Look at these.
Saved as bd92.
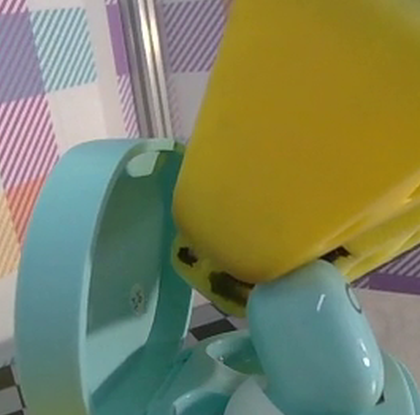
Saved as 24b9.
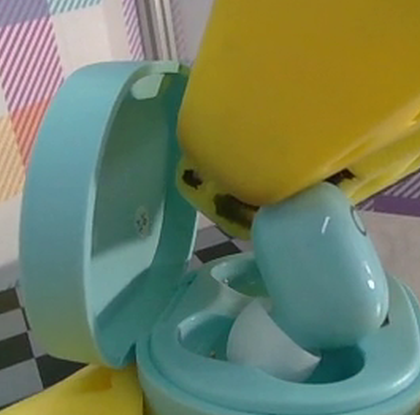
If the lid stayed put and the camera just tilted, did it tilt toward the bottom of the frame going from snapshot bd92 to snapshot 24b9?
yes
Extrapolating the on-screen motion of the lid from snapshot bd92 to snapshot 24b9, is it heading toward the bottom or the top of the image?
the top
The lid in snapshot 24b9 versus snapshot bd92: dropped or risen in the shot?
risen
